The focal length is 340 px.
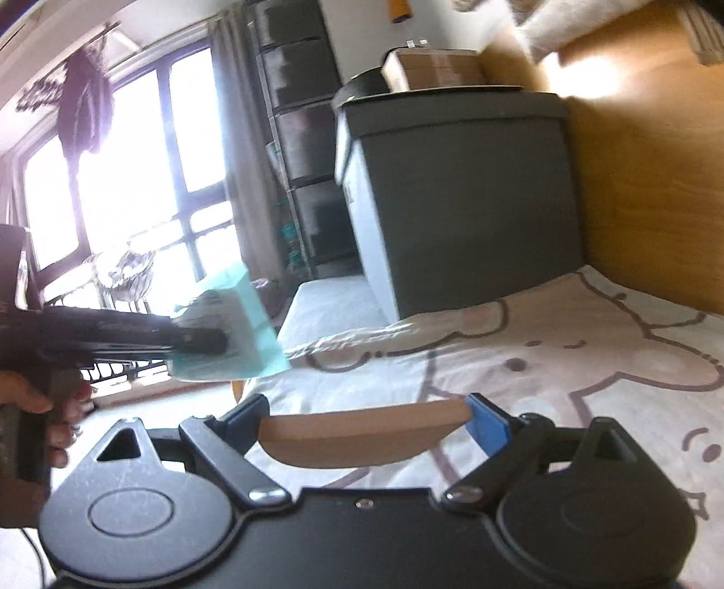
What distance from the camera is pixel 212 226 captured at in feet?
5.770

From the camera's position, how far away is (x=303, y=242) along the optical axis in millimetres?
1186

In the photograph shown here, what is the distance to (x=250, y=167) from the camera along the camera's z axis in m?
1.542

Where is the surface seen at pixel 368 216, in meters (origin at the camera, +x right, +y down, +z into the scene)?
(-0.003, -0.158, 0.522)

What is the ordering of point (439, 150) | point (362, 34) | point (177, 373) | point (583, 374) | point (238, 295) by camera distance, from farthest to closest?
point (362, 34) → point (439, 150) → point (583, 374) → point (238, 295) → point (177, 373)

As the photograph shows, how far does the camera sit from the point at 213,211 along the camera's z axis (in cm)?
173.6

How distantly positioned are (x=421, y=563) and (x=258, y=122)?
6.203 ft

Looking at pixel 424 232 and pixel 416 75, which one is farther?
pixel 416 75

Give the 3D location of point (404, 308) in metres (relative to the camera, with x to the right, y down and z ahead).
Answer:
(0.049, -0.010, 0.488)

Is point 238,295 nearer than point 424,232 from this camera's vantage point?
Yes

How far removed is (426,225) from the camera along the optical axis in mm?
457

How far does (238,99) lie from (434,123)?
1551 mm

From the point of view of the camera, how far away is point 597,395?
25.6 cm

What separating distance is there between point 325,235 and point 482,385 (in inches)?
38.11

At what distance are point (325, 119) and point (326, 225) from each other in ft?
1.302

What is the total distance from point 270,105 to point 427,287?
40.16 inches

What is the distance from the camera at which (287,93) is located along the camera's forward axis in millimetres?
1020

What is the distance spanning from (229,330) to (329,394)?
171 millimetres

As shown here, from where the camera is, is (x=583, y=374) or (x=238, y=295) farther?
(x=583, y=374)

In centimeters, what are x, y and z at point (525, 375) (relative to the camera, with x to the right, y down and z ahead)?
(16.2, 6.3, 32.3)

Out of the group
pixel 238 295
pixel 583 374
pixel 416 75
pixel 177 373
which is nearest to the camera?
pixel 177 373

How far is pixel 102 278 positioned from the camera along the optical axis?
1.156 m

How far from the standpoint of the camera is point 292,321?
0.778 meters
